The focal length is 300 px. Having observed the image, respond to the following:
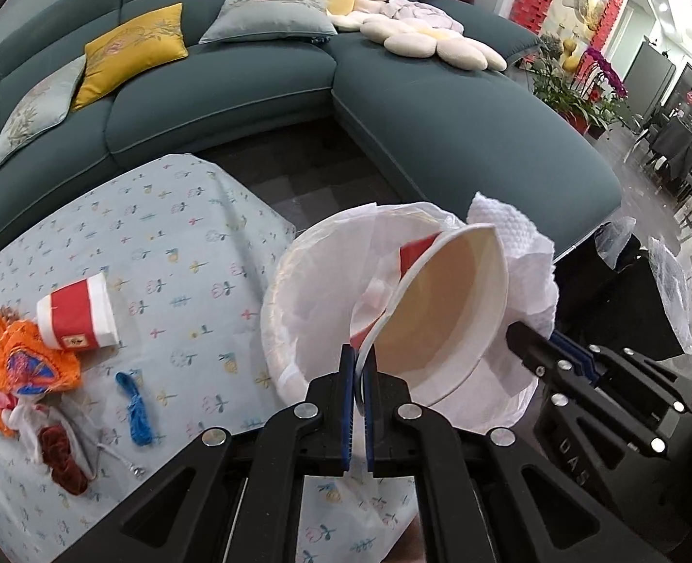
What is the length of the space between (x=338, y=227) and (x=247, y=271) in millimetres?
104

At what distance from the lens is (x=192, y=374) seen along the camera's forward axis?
22.9 centimetres

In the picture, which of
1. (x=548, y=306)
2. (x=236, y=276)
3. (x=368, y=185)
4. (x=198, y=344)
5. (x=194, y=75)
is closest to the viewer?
(x=548, y=306)

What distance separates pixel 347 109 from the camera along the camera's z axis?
0.714 m

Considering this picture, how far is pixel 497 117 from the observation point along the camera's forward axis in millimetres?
574

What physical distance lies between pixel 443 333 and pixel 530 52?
1.492 meters

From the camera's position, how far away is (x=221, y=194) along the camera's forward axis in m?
0.349

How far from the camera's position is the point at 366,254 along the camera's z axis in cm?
34.9

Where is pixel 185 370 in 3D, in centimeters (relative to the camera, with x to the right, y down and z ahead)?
(-14.2, 7.8, 22.9)

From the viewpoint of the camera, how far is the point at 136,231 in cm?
29.6

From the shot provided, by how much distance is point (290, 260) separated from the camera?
10.22 inches

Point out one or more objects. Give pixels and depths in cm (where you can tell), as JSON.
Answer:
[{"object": "white-lined bin", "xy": [279, 308], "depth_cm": 23.8}, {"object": "orange wrapper", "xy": [22, 362]}, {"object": "red paper cup", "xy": [445, 308], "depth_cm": 14.3}]

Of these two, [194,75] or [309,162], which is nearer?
[194,75]

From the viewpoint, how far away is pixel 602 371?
0.343 ft

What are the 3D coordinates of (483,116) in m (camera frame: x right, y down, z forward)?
(0.317, -0.383, 0.565)

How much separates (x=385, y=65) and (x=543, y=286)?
2.627 feet

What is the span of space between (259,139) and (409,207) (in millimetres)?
983

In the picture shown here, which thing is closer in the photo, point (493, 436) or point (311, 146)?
point (493, 436)
